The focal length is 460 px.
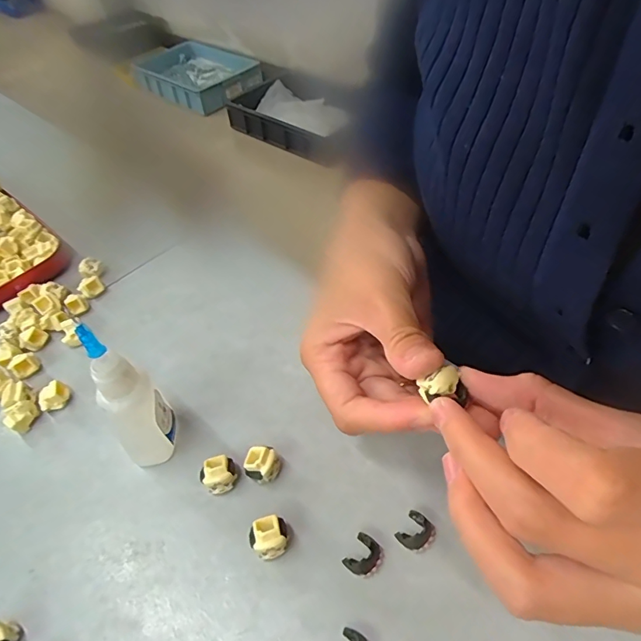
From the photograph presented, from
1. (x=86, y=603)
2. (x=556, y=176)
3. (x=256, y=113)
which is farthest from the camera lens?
(x=256, y=113)

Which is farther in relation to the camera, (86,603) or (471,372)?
(86,603)

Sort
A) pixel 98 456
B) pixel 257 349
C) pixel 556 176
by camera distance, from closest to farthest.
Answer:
1. pixel 556 176
2. pixel 98 456
3. pixel 257 349

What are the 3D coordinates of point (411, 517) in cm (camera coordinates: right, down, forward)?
(4.1, 8.9, 20.9)

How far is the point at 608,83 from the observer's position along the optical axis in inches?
5.90

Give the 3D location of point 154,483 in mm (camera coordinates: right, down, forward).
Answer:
(-82, 81, 229)

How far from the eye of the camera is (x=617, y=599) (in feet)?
0.403

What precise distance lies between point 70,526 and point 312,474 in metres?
0.117

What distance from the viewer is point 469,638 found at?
0.180 meters

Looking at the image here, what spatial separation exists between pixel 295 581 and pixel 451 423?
10.3cm

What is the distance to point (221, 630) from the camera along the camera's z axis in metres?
0.186

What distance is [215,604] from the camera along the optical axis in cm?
19.2

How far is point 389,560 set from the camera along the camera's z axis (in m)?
0.199

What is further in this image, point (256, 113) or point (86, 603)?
point (256, 113)

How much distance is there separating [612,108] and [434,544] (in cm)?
18.0

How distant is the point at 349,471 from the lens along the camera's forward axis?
22.6cm

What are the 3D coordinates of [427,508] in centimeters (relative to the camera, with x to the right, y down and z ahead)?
(4.9, 8.6, 21.1)

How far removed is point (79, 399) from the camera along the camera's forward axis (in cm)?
26.6

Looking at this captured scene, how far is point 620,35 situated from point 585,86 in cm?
1.6

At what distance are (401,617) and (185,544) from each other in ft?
0.323

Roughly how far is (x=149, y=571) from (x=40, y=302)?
0.184 meters

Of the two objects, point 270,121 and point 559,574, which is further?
point 270,121

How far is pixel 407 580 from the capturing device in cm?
19.3
